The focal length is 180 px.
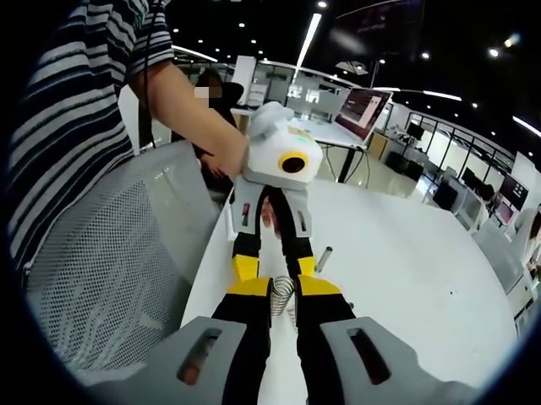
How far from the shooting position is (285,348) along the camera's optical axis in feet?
0.565

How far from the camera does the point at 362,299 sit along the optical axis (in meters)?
0.250

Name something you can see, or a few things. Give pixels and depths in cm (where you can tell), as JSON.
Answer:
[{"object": "grey mesh chair", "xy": [128, 254]}, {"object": "spring", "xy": [283, 295], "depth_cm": 11.4}]

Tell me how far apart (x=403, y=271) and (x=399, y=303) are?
99 mm

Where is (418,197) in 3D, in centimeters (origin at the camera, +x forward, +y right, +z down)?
(309.4, 313.2, -4.7)

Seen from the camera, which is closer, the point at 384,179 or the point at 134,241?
the point at 134,241

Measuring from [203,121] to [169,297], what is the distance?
0.833ft

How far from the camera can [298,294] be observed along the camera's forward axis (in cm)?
9.0

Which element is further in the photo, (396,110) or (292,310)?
(396,110)

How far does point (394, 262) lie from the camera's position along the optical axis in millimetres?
336

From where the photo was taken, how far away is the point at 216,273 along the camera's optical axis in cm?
25.1

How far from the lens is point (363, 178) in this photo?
310.5cm

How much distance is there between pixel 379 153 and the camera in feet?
14.416

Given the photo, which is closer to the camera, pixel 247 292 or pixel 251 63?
pixel 247 292

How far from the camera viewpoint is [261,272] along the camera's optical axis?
271 mm

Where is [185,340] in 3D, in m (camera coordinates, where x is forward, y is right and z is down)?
(0.042, -0.032, 0.049)

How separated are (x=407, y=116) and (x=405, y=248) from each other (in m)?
6.168

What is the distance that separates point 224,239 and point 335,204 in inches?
12.91
